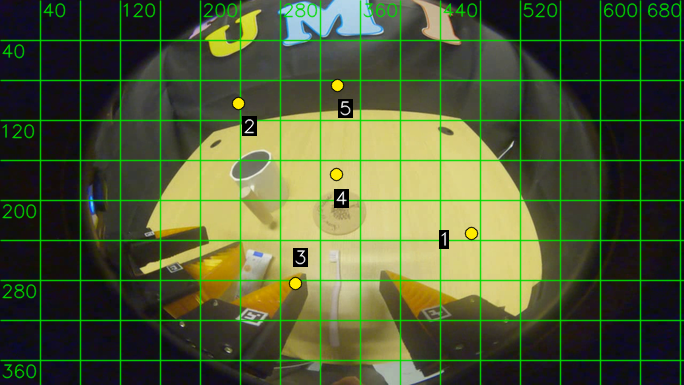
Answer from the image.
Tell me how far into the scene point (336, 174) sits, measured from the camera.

0.344m

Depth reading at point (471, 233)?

0.234m

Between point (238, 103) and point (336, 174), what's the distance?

0.650m

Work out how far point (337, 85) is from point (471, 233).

0.634m

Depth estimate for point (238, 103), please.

0.552m

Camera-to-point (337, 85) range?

0.493m

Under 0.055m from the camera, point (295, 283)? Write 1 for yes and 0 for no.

0

